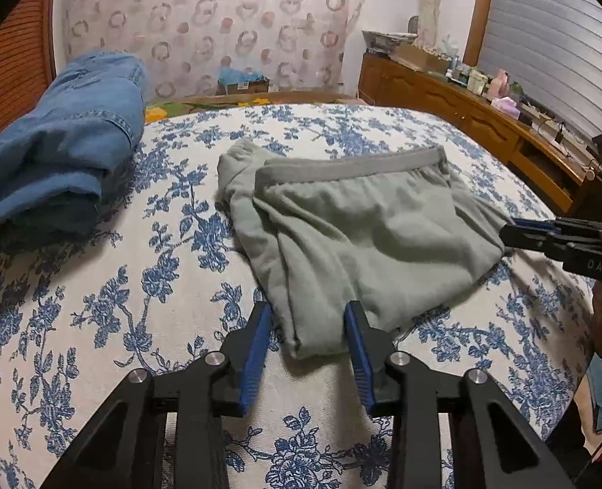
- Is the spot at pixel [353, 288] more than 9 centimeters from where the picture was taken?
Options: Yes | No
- Yes
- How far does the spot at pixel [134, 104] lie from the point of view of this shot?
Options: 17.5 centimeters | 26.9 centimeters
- 17.5 centimeters
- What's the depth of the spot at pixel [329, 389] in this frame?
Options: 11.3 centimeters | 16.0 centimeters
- 11.3 centimeters
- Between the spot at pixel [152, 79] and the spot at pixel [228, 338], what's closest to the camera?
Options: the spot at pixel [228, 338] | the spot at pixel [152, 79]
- the spot at pixel [228, 338]
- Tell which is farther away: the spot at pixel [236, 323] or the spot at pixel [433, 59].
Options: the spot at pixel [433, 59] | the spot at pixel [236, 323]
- the spot at pixel [433, 59]
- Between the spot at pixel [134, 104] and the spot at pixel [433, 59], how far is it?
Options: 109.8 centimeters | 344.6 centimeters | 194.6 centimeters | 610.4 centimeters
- 194.6 centimeters
